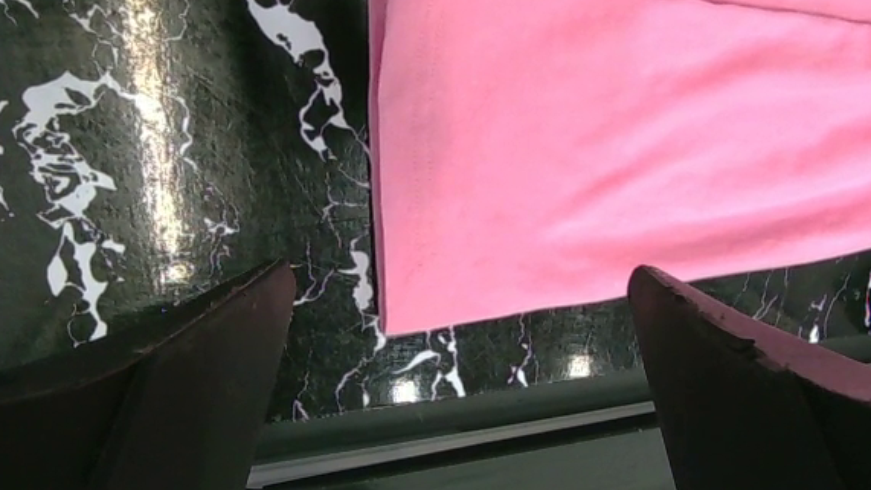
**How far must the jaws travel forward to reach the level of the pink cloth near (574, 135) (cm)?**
11.0

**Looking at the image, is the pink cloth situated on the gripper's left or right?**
right

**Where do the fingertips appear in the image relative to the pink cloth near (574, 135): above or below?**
below

